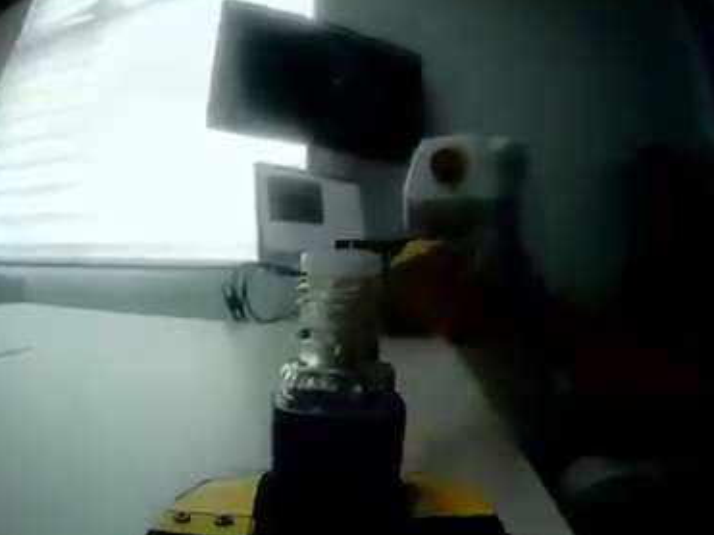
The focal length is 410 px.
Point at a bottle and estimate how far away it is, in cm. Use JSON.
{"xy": [339, 408], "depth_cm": 8.6}
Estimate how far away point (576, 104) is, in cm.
89.7
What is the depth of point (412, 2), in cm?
99.3
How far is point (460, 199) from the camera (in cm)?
24.7
